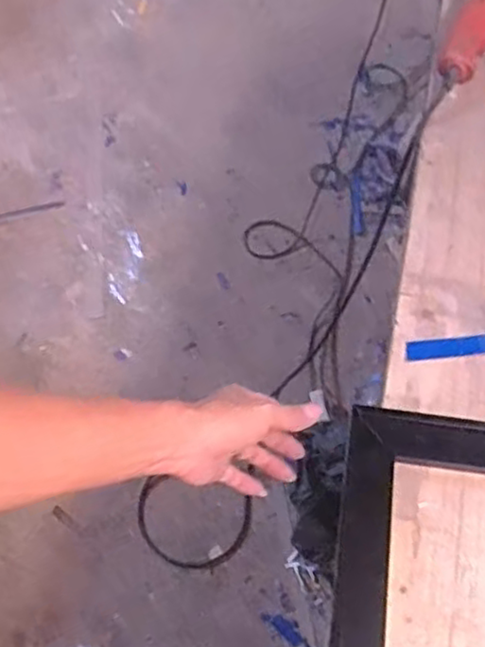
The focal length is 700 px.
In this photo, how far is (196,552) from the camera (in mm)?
1353

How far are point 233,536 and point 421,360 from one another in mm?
803

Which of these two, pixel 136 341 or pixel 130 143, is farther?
pixel 130 143

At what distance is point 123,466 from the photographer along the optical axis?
48.1 cm

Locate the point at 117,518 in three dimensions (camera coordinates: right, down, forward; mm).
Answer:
(-253, 396, 1387)

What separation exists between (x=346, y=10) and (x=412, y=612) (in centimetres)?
184.2

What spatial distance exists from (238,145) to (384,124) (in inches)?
15.04

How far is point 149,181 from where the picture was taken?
1814mm

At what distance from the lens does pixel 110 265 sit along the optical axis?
170.8cm

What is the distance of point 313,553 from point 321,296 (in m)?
0.600

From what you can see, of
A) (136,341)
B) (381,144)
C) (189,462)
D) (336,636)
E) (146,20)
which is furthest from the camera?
(146,20)

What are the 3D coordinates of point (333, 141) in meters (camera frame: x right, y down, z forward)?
(0.232, -0.460, 1.831)

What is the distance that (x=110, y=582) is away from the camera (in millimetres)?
1321

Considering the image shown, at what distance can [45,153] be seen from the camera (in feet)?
6.087

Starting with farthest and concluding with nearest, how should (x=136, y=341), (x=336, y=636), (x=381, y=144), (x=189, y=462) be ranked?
(x=381, y=144) > (x=136, y=341) > (x=336, y=636) > (x=189, y=462)

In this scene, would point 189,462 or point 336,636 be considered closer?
point 189,462

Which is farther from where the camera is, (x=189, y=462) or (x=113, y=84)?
(x=113, y=84)

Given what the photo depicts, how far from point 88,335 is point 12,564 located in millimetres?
527

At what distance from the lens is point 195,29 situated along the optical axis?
2.091 meters

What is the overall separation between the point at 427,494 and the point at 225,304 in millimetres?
1056

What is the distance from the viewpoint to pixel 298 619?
1.275 m

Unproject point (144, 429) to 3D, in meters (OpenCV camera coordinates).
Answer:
(-0.069, 0.075, 0.484)

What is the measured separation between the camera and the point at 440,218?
78.0 cm
